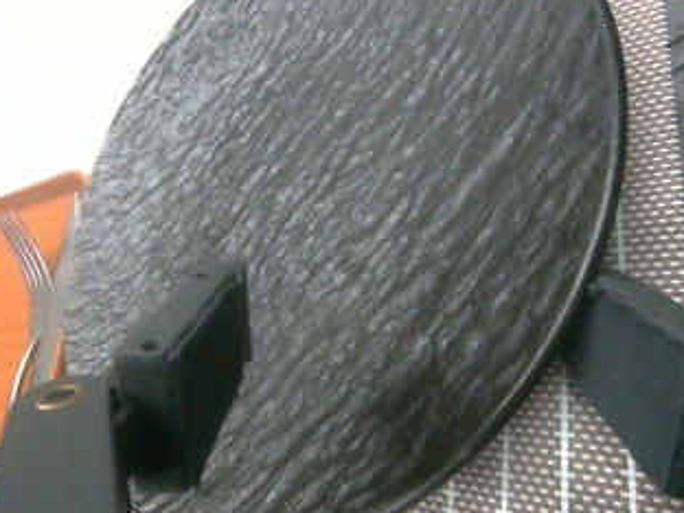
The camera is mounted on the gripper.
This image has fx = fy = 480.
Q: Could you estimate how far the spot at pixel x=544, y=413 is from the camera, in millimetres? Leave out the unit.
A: 105
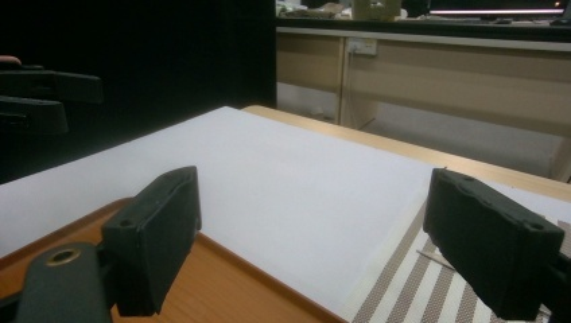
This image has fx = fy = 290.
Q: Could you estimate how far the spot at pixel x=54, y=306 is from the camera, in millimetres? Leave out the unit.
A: 46
